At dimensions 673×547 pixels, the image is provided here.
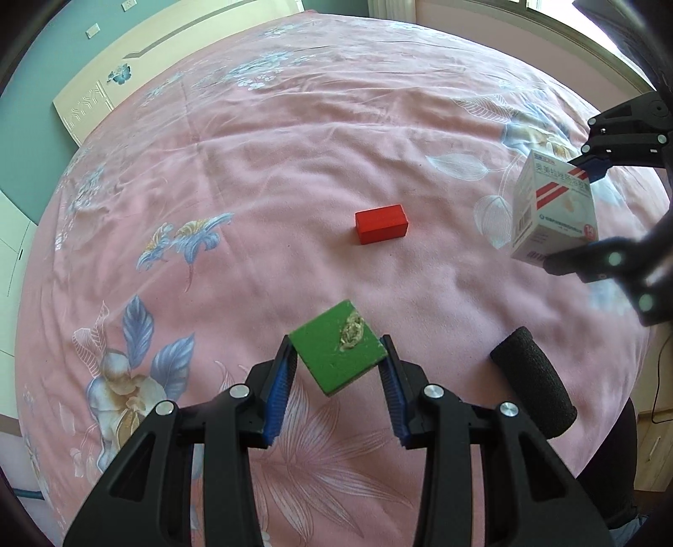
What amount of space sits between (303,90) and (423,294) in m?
0.38

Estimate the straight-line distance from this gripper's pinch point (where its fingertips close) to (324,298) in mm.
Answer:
68

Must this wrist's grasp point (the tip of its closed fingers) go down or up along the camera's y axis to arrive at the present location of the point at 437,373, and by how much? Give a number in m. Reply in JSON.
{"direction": "down", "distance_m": 0.028}

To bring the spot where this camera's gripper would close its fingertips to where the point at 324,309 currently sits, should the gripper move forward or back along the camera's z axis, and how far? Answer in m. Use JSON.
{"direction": "forward", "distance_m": 0.060}

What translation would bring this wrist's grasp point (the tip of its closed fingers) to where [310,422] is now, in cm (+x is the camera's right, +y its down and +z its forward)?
(-1.9, 6.2, 2.4)

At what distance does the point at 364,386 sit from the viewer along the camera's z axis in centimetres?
15.9

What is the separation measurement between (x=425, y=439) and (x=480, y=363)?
4.54 inches

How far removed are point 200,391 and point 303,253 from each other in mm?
142

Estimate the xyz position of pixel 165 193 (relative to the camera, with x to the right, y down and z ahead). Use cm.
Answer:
(-23.9, -11.8, 28.1)

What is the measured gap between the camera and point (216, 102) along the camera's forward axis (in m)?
0.40

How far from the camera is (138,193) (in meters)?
0.30

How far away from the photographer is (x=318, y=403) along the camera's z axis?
0.16 m

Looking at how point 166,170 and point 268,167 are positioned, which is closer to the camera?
point 268,167

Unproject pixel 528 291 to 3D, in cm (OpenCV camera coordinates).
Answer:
(15.3, 1.0, 16.8)

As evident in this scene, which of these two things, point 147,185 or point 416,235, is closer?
point 416,235

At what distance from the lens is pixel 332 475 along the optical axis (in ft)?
0.44

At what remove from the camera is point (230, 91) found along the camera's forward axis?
1.362ft

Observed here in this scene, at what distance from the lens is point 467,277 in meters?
0.18

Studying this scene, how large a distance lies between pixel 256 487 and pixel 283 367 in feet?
0.41

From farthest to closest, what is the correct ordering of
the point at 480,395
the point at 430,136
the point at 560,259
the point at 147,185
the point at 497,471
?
the point at 147,185, the point at 430,136, the point at 480,395, the point at 560,259, the point at 497,471

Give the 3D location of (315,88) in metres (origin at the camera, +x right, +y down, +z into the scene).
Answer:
(-0.040, -0.313, 0.336)

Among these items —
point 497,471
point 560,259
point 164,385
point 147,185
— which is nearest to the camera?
point 497,471

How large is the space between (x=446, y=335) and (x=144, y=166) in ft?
1.75

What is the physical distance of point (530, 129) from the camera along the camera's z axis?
0.24 meters

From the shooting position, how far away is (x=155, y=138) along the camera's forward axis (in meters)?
0.40

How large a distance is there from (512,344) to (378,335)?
0.09 m

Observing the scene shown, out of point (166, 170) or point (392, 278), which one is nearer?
point (392, 278)
